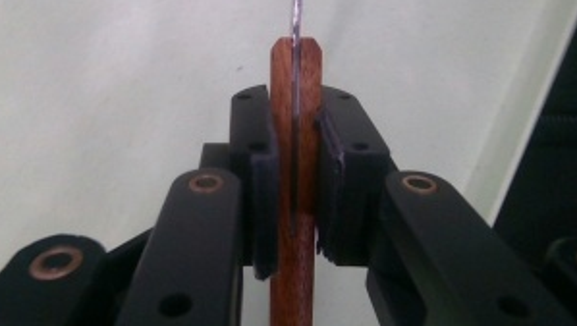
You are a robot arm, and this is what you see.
(1) What is the depth value of the wooden handle seen at <294, 249>?
Solution: approx. 0.101 m
(2) What depth would a depth sensor at the camera report for the point at <72, 313>?
Solution: approx. 0.054 m
(3) Given the point at <550, 163> and the point at <224, 170>, return the one farther from the camera.
Solution: the point at <550, 163>
(4) nearer the camera? the point at <122, 228> or the point at <440, 89>
Solution: the point at <122, 228>
(5) what is distance of the point at <423, 163> to the camera
Solution: approx. 0.178 m
(6) Report the depth value at the point at <2, 24>.
Solution: approx. 0.151 m
(7) How far is the point at <224, 170> away from the wooden handle seen at <294, 249>?
Solution: approx. 0.029 m
